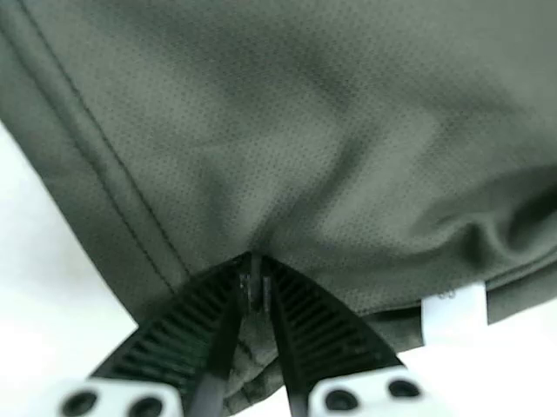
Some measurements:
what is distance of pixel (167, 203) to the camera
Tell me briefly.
That's 0.110 meters.
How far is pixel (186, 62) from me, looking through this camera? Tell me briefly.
About 0.098 meters from the camera.
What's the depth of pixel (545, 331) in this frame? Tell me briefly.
Estimated at 0.140 meters.
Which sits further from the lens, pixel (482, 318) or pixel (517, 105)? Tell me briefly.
I'd go with pixel (482, 318).
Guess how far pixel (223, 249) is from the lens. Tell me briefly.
Approximately 0.120 meters.
